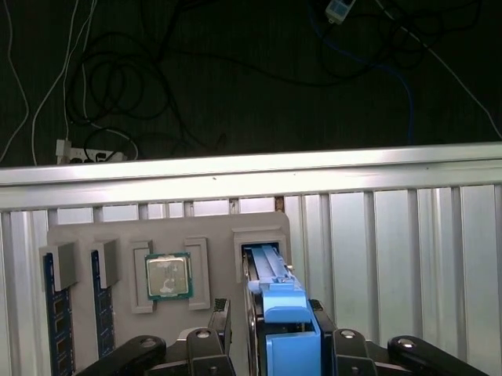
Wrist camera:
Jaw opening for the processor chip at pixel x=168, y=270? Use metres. It measures about 0.035 m.
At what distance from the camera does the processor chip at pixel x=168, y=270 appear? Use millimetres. Looks like 253 mm.
